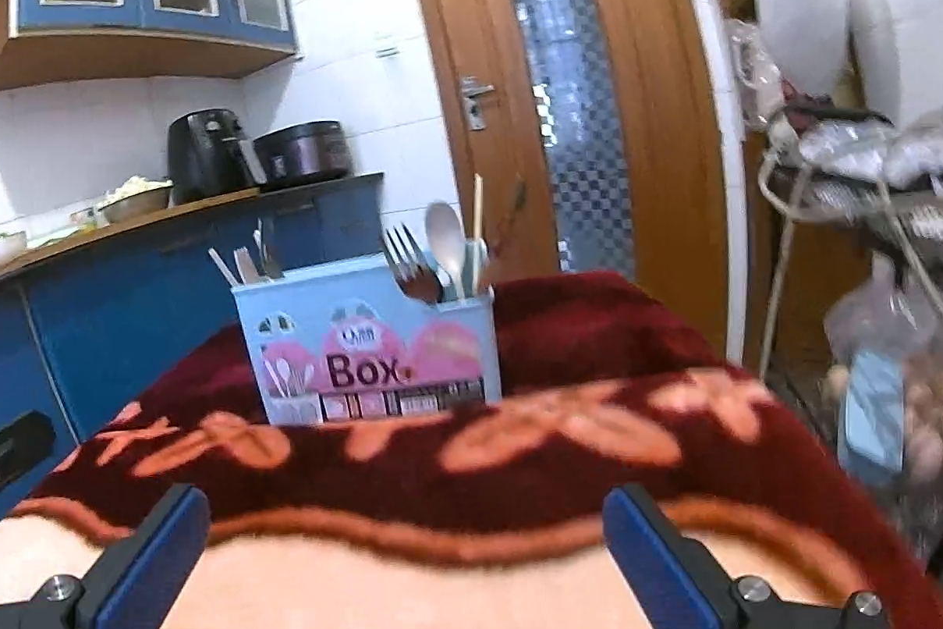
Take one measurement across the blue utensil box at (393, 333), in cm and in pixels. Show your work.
Actual size ≈ 18.4 cm
Edge pixels: (248, 349), (493, 323)
Apparent size = √((493 - 248)² + (349 - 323)²) = 246 px
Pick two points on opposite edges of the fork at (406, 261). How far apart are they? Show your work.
Actual size ≈ 5.6 cm
Edge pixels: (389, 231), (432, 304)
Apparent size = √((432 - 389)² + (304 - 231)²) = 85 px
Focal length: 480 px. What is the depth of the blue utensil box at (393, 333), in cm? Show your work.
Depth = focal length · actual size / apparent size = 480 · 18.4 / 246 = 35.9 cm
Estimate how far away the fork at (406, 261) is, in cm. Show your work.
Depth = focal length · actual size / apparent size = 480 · 5.6 / 85 = 31.6 cm
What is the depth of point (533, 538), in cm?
19.8
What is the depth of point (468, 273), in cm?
35.1
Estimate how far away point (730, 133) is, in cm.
107.3
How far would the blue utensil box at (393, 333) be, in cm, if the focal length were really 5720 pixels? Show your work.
Depth = focal length · actual size / apparent size = 5720 · 18.4 / 246 = 427.8 cm
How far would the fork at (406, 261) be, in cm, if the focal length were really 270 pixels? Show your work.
Depth = focal length · actual size / apparent size = 270 · 5.6 / 85 = 17.8 cm
